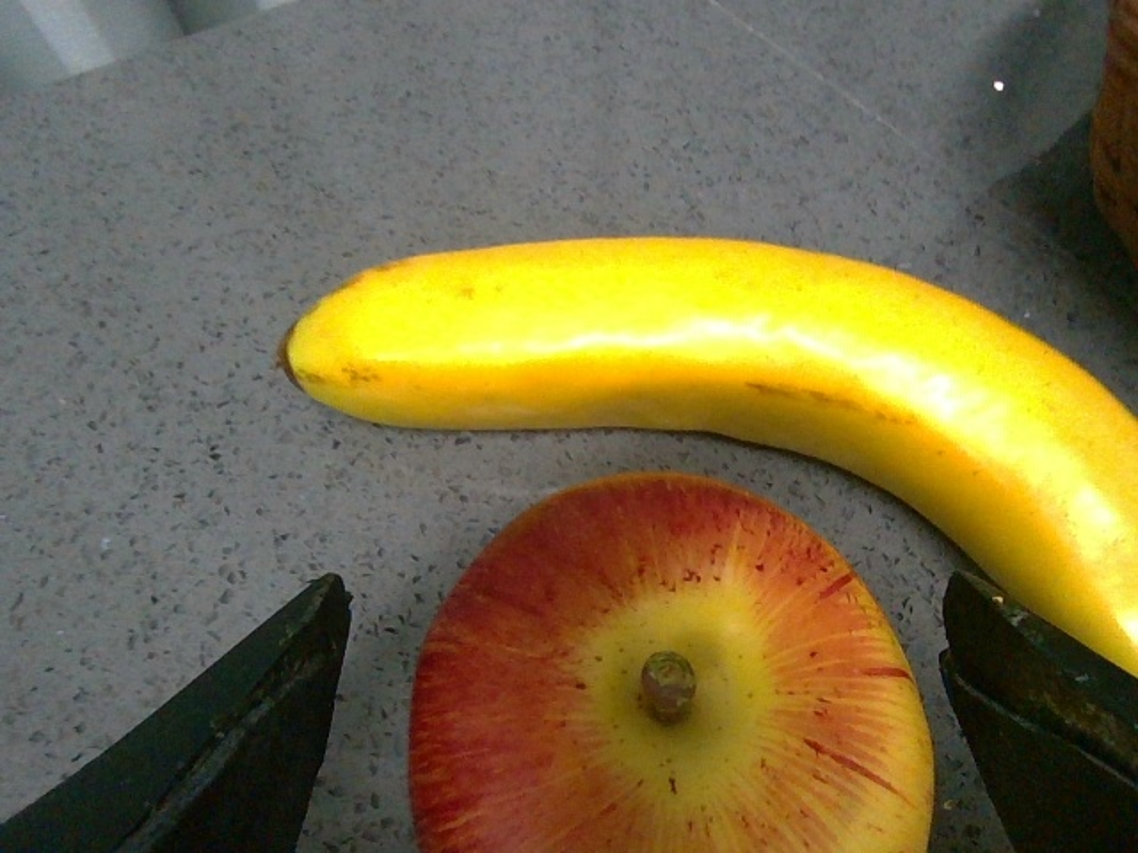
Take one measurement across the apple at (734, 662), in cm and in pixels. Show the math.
Physical span: about 5.9 cm
Endpoints: (418, 662), (907, 662)
Span in pixels = 907 - 418 = 489 px
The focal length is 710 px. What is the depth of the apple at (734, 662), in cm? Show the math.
Depth = focal length * physical span / span in pixels = 710 * 5.9 / 489 = 8.6 cm
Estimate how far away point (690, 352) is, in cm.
14.0
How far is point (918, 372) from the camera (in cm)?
13.1
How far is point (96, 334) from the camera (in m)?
0.190
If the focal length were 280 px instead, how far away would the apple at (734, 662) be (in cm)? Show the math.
Depth = focal length * physical span / span in pixels = 280 * 5.9 / 489 = 3.4 cm
